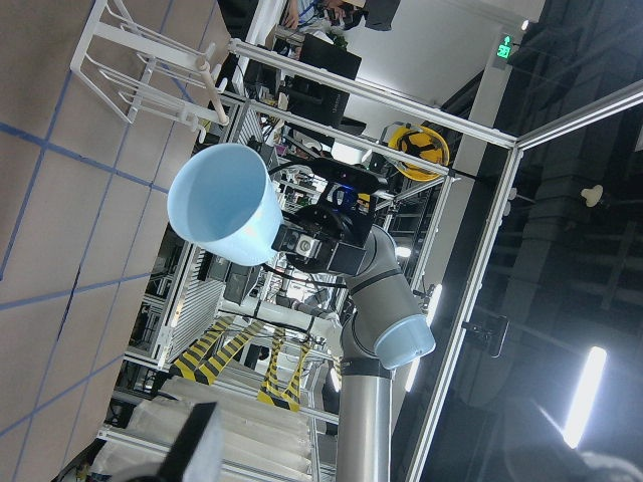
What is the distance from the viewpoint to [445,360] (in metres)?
1.39

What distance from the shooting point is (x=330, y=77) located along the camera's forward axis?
1.36 metres

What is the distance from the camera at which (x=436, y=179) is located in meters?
2.05

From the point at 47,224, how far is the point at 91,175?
12.6cm

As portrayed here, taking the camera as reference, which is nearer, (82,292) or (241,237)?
(241,237)

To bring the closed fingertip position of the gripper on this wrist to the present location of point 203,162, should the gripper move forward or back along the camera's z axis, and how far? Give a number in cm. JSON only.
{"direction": "forward", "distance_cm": 18.9}

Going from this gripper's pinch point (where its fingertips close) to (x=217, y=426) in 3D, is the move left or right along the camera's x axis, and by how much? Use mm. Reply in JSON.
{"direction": "left", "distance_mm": 45}

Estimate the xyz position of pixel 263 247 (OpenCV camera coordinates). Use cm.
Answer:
(-5.2, 0.4, 40.1)

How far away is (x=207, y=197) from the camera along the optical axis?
1.174 ft

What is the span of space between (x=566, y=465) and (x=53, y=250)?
0.82 meters

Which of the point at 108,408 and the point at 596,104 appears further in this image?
the point at 108,408

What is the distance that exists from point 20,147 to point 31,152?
24 millimetres

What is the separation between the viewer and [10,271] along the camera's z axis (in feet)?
2.16

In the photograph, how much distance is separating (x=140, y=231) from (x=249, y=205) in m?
0.88

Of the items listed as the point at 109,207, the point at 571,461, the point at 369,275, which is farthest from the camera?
the point at 109,207

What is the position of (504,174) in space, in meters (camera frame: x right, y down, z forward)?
(0.534, -0.203, 1.378)

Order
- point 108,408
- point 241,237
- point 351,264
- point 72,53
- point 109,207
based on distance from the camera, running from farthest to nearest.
point 108,408 → point 109,207 → point 72,53 → point 351,264 → point 241,237

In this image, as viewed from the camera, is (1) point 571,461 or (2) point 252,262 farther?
(2) point 252,262

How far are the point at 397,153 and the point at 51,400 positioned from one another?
57.93 inches

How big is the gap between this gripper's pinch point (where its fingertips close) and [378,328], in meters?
0.41

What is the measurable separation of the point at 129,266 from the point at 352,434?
759 mm

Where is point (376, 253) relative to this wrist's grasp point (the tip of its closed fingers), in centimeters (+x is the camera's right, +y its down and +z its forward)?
(5.0, -4.5, 40.2)

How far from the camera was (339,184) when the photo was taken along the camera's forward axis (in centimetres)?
48.9

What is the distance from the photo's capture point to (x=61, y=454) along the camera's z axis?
43.06 inches

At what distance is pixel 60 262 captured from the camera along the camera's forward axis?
0.80 m

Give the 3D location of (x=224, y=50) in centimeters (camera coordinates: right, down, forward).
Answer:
(-28.1, -54.1, 131.1)

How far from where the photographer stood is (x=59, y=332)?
2.891ft
